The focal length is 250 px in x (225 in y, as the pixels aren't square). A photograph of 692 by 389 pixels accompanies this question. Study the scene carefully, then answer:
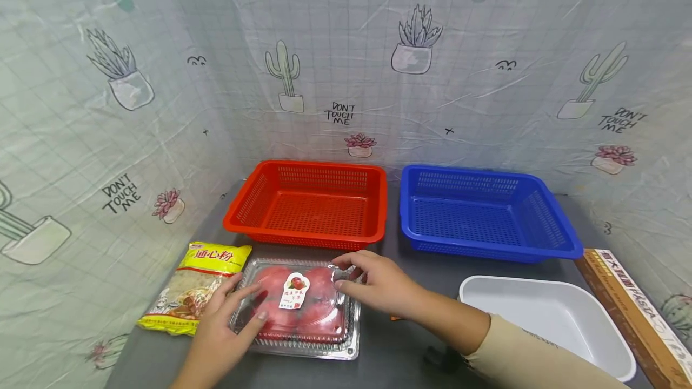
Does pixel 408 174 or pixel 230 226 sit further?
pixel 408 174

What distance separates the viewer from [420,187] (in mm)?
714

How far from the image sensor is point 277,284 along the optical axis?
0.473 meters

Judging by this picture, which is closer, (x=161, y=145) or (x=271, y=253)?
(x=161, y=145)

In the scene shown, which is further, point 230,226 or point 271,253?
point 271,253

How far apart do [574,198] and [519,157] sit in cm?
25.9

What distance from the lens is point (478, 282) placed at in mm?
473

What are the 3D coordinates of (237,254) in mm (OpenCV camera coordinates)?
(-249, 145, 570)

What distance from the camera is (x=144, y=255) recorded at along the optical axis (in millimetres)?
481

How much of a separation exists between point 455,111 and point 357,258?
429 mm

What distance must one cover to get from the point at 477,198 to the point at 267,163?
0.605 m

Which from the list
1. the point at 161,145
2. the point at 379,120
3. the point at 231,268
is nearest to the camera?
the point at 161,145

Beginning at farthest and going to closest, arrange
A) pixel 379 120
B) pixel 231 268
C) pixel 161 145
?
pixel 379 120 → pixel 231 268 → pixel 161 145

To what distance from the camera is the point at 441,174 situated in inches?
27.34

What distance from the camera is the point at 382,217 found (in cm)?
54.8

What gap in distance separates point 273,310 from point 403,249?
0.326 meters

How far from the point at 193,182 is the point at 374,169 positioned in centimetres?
44.0

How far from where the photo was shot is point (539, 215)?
60.0cm

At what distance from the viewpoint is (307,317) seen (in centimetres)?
41.4

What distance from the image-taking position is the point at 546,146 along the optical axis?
62.9 centimetres

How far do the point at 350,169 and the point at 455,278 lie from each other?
38.5 centimetres

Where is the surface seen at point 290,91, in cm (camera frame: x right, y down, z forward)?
(-13.2, -26.4, 57.6)

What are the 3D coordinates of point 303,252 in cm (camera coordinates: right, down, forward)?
(-11.0, 15.2, 61.9)
